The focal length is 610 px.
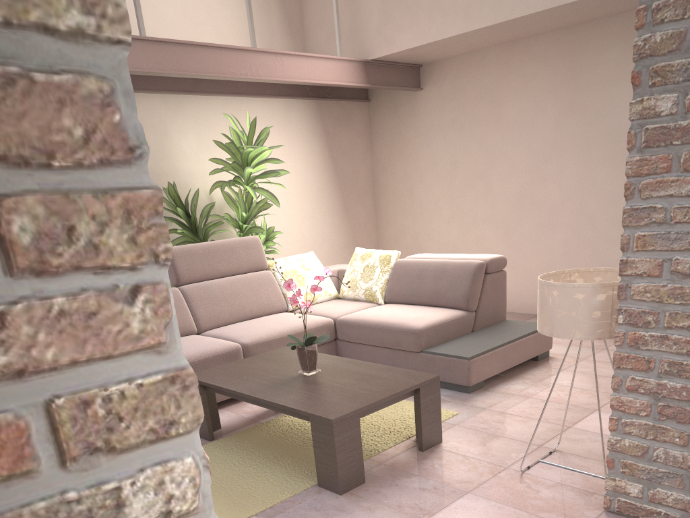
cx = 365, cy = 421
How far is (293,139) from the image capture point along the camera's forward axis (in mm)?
5716

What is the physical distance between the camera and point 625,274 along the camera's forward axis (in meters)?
2.00

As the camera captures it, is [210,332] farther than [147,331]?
Yes

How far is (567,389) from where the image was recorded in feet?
12.0

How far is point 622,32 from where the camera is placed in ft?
14.6

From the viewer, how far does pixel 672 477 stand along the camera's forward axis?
2.10 m

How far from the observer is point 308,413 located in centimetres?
259

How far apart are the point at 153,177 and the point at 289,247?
145 centimetres

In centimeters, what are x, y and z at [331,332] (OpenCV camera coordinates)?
(-24, -64, 433)

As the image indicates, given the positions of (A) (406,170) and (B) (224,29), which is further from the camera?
(A) (406,170)

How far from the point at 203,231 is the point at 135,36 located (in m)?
1.40

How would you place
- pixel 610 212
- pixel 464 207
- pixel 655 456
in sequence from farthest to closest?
pixel 464 207 → pixel 610 212 → pixel 655 456

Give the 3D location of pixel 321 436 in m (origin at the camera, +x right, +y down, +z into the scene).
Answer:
(-0.19, 0.06, 2.58)

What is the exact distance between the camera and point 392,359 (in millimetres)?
4053

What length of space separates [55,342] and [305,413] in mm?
2161

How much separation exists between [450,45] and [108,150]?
5.42 metres

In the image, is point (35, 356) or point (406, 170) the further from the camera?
point (406, 170)

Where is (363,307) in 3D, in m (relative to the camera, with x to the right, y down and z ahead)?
(-0.02, -0.85, 4.56)

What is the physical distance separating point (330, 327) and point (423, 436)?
164 centimetres

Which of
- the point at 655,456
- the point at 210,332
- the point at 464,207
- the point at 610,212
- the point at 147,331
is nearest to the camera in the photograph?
the point at 147,331

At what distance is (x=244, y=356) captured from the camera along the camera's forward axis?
387 centimetres

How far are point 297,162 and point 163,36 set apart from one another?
148cm

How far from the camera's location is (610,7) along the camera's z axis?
4.22 metres
